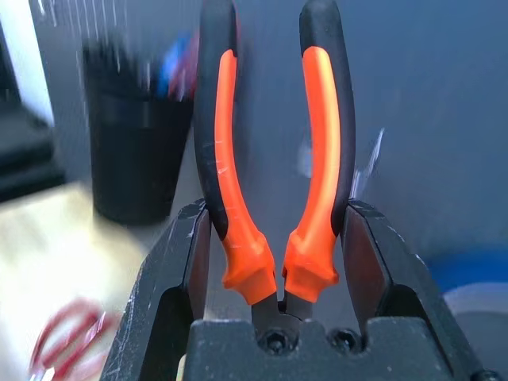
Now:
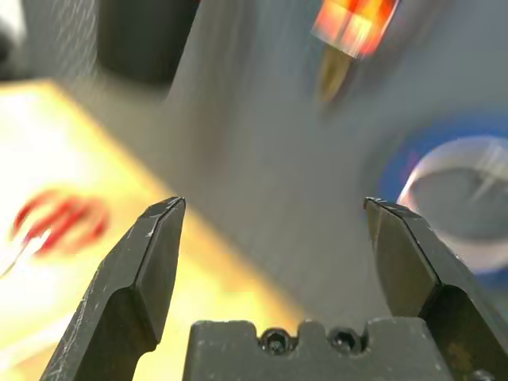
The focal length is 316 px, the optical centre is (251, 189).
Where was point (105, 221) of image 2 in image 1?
hidden
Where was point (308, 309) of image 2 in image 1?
out of view
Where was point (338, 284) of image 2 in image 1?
out of view
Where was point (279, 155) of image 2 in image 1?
hidden
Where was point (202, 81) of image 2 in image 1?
hidden
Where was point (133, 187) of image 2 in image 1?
hidden
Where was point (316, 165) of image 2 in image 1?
[341, 275]
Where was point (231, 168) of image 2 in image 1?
hidden
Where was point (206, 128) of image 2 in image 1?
hidden
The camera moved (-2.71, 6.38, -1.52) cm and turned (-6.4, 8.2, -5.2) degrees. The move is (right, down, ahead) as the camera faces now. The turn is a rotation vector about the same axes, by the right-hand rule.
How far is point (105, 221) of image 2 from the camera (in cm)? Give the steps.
In image 1: hidden, so can't triangulate
Depth by eye ≈ 41.2 cm
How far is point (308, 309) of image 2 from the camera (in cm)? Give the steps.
In image 1: out of view, so can't triangulate
Depth by eye ≈ 33.1 cm
